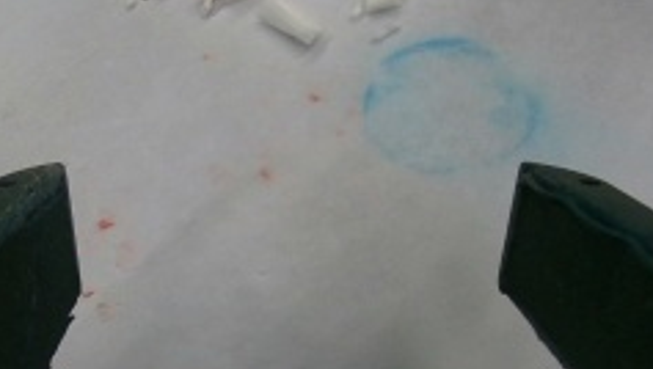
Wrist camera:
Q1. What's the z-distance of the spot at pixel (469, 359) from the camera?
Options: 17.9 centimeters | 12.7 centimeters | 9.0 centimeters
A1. 12.7 centimeters

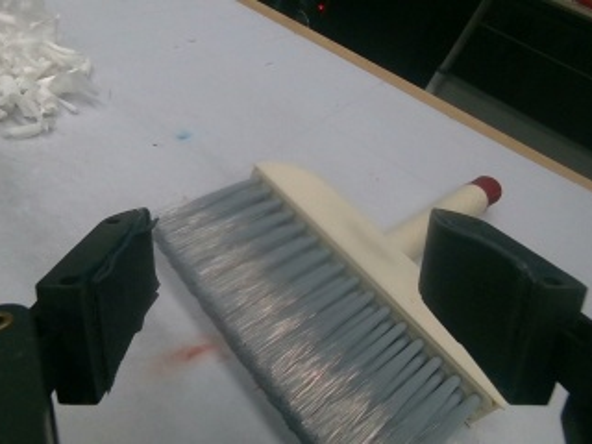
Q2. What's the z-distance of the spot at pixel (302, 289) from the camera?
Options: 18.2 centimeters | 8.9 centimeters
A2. 18.2 centimeters

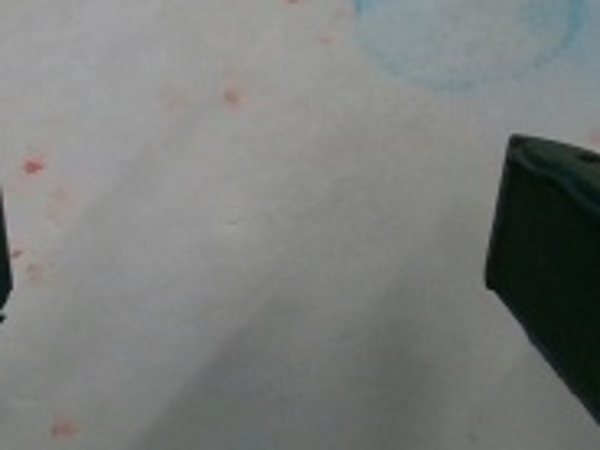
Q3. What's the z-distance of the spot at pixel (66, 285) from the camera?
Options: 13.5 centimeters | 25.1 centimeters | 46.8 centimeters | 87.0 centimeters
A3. 13.5 centimeters

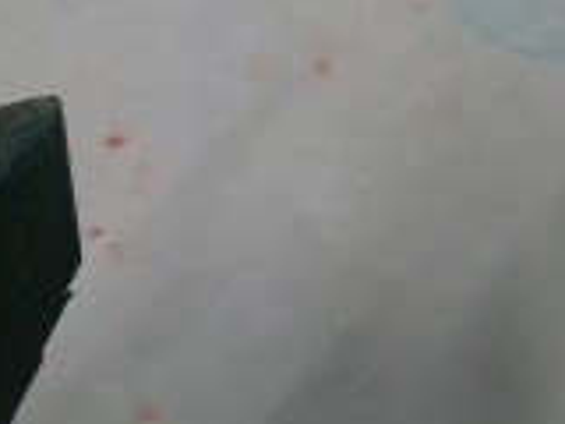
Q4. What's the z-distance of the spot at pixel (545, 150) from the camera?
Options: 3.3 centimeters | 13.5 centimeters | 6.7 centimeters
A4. 13.5 centimeters

